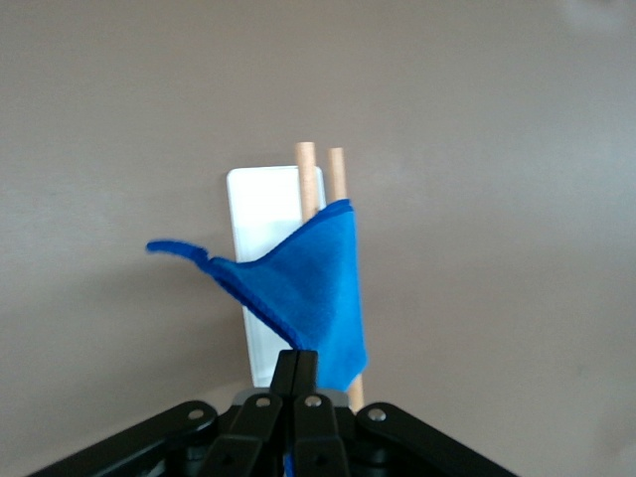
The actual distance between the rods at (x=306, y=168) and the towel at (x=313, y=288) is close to 127 mm.
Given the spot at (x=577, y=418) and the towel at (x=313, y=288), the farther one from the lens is the spot at (x=577, y=418).
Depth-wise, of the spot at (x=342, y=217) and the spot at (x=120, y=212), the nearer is the spot at (x=342, y=217).
